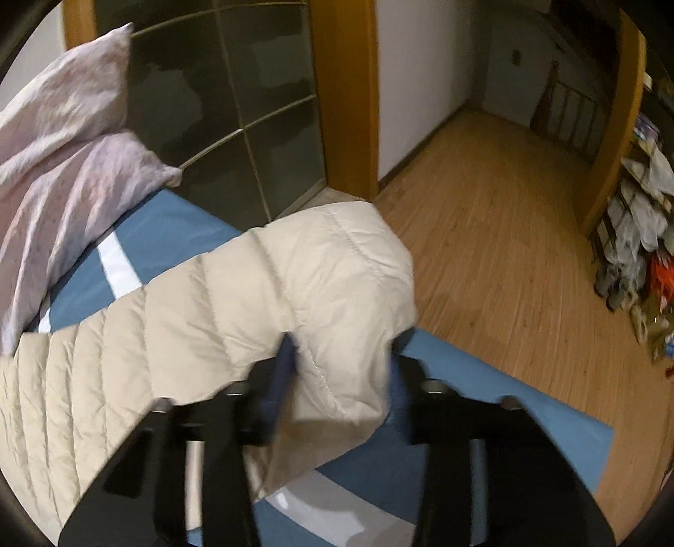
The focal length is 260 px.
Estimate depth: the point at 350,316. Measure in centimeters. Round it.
I'd say 13 centimeters.
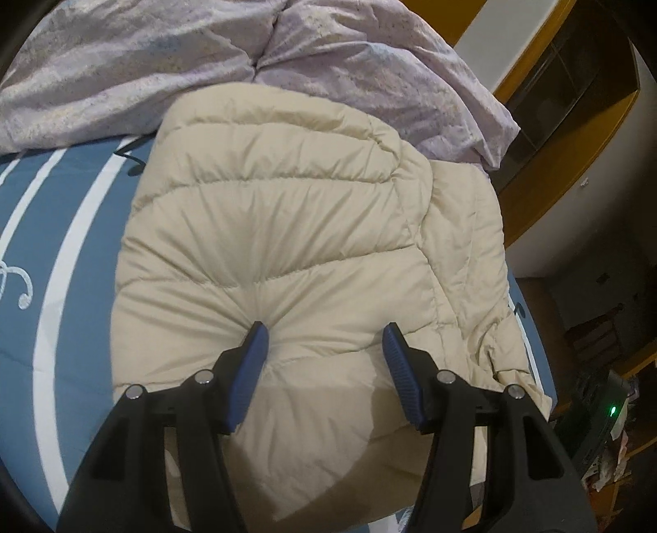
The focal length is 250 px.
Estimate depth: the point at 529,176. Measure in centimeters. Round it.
I'd say 102 centimeters.
